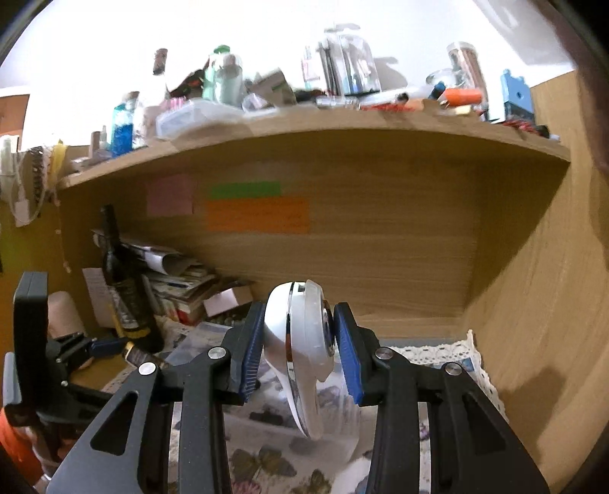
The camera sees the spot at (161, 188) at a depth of 17.4 inches.
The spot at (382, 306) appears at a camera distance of 16.2 inches.
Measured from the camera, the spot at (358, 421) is 9.5 inches away.
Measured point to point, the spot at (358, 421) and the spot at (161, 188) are 22.1 inches apart.
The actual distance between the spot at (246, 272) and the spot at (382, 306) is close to 10.6 inches.
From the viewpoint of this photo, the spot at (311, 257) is 16.4 inches away.
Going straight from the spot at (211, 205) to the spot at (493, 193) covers 19.9 inches.
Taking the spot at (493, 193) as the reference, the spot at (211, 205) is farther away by 6.4 inches.
